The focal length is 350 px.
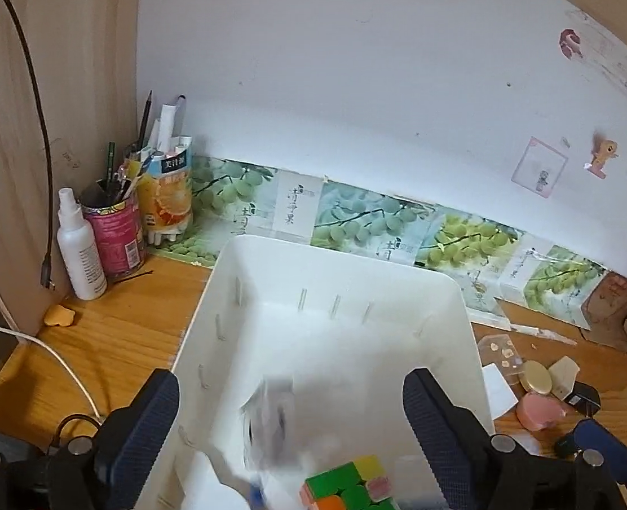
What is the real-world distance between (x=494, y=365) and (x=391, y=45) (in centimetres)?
37.6

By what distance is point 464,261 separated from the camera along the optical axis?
496 mm

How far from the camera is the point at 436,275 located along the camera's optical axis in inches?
13.64

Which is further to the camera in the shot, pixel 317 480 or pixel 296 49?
pixel 296 49

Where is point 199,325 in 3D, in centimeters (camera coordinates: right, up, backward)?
(-9.0, -5.5, -26.0)

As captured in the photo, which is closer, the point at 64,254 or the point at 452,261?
the point at 64,254

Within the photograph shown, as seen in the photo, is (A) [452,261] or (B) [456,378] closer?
(B) [456,378]

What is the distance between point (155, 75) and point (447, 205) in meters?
0.43

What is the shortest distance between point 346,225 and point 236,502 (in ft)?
1.23

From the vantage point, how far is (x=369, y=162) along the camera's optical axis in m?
0.43

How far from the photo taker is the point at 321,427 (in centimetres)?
28.3

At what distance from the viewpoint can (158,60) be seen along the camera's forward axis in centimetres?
36.5

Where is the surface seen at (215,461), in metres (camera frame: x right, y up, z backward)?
(-0.078, -0.167, -0.238)

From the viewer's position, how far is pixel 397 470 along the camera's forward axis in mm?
260

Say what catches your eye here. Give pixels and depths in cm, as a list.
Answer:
- white bin (225,266): 32.3 cm

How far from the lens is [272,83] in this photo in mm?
381

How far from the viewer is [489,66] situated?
1.085 feet

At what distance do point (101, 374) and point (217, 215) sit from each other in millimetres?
291
